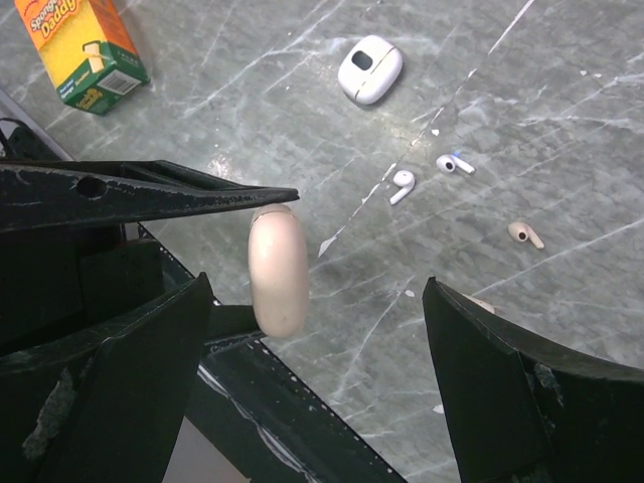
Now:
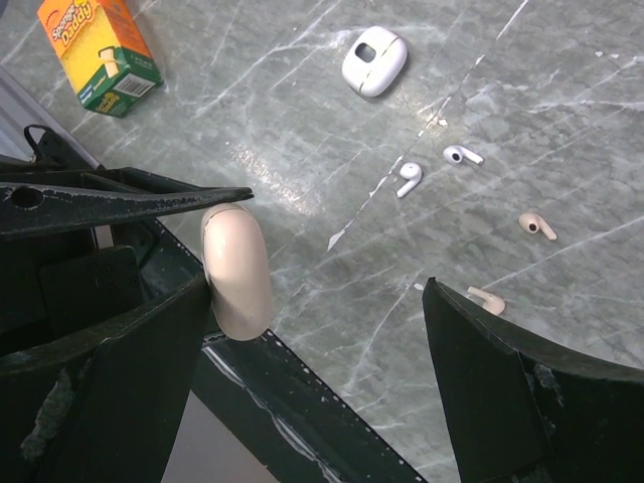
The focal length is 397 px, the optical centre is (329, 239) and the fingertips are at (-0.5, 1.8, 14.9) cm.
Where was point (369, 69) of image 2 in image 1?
[366, 77]
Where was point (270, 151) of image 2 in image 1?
[261, 155]
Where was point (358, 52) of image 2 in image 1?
[355, 60]
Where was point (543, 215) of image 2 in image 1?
[531, 225]
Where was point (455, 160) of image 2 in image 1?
[448, 169]
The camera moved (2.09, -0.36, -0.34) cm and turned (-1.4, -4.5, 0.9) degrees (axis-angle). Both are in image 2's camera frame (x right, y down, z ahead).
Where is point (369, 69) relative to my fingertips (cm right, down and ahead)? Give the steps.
Same point in image 1: (366, 77)
Lens distortion: small
With the camera's turn undone = (366, 77) rotated by (1.4, 4.5, -0.9) degrees = (396, 63)
Shift in x = 396 − 369 = 27 px
Pixels from centre = 396 − 329 = 67 px
Depth = (focal length × move right − pixels from centre × move ahead) ÷ shift = (397 × 2.09 − 67 × (-0.34)) ÷ 27 = (829.73 − (-22.78)) ÷ 27 = 852.51 ÷ 27 = 31.6 cm
Right of the camera = (x − centre x) × depth ÷ focal length = (369 − 329) × 31.6 ÷ 397 = 3.2 cm
Down from the camera = (y − centre y) × depth ÷ focal length = (69 − 239) × 31.6 ÷ 397 = -13.5 cm
Offset = (right, down, depth) − fingertips = (3.2, -13.5, 31.6) − (-0.5, 1.8, 14.9) = (3.7, -15.3, 16.7) cm
Between the fingers? no
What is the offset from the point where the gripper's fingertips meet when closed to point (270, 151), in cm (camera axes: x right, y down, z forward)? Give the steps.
Same point in image 1: (261, 155)
Lens distortion: small
With the camera's turn undone = (261, 155) rotated by (1.4, 4.5, -0.9) degrees = (291, 147)
Shift in x = 291 − 270 = 21 px
Pixels from centre = 291 − 329 = -38 px
Depth = (focal length × move right − pixels from centre × move ahead) ÷ shift = (397 × 2.09 − (-38) × (-0.34)) ÷ 21 = (829.73 − 12.92) ÷ 21 = 816.81 ÷ 21 = 38.9 cm
Right of the camera = (x − centre x) × depth ÷ focal length = (270 − 329) × 38.9 ÷ 397 = -5.8 cm
Down from the camera = (y − centre y) × depth ÷ focal length = (151 − 239) × 38.9 ÷ 397 = -8.6 cm
Offset = (right, down, depth) − fingertips = (-5.8, -8.6, 38.9) − (-0.5, 1.8, 14.9) = (-5.3, -10.4, 24.0) cm
Between the fingers? no
